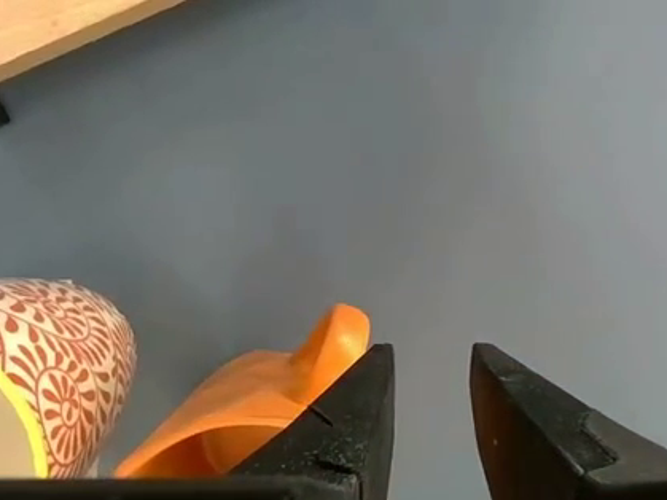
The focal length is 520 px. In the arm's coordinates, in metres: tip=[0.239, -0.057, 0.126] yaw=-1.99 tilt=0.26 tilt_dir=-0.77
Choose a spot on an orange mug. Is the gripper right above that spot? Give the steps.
Orange mug: at (261, 389)
Spot straight below the gripper: (391, 295)
Gap right in the picture ≈ -0.049 m
Gap up in the picture ≈ -0.021 m
Picture right, in the arm's axes = (cos(yaw), sin(yaw)) = (cos(-1.99), sin(-1.99)) = (-0.407, -0.913)
Picture up, in the arm's axes = (-sin(yaw), cos(yaw)) = (0.913, -0.407)
Move = gap right × picture right + gap up × picture up = -0.049 × (-0.407, -0.913) + (-0.021) × (0.913, -0.407) = (0.001, 0.053) m
Goal = tip + move = (0.239, -0.057) + (0.001, 0.053) = (0.240, -0.004) m
Length of the move = √(0.001² + 0.053²) = 0.053 m
Lined up (within 0.02 m)? 0.053 ≥ 0.02, so no
